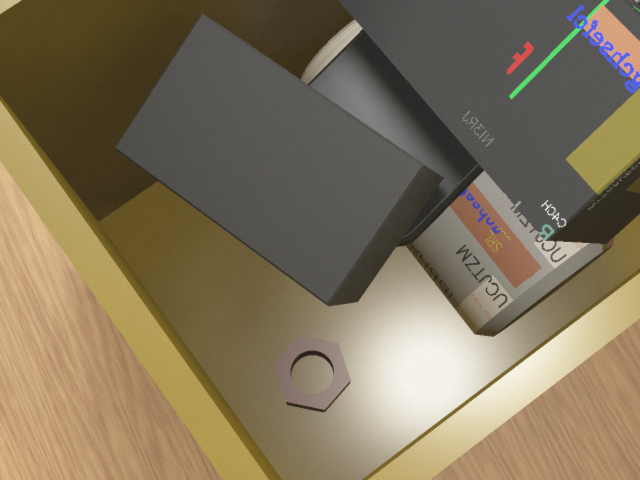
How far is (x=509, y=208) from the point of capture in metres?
0.460

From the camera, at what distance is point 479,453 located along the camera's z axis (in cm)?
51.7

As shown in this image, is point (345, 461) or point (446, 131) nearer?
point (446, 131)

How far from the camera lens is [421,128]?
406 mm

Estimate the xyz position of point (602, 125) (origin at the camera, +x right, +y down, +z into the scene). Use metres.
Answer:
(0.090, -0.037, 0.345)

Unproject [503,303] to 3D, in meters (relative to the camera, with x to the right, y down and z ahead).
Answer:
(0.079, 0.027, 0.462)

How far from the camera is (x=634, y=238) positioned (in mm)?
539

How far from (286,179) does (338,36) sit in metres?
0.147

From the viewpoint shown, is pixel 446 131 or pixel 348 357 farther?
pixel 348 357

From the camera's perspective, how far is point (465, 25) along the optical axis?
37.0cm

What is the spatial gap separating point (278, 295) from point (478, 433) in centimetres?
24.1

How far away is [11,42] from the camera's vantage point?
350 mm

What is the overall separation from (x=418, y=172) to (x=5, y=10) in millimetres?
139

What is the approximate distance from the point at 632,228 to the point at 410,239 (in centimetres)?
18.8

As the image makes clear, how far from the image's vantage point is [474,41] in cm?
36.8

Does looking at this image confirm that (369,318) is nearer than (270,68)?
No

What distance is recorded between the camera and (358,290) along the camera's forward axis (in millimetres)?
385
